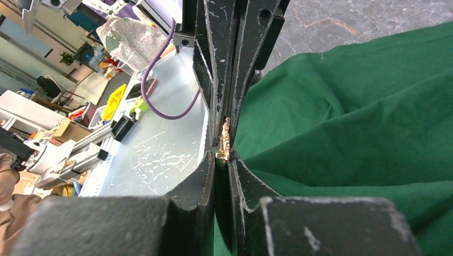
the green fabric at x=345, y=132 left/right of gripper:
right
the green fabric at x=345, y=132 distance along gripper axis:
0.070 m
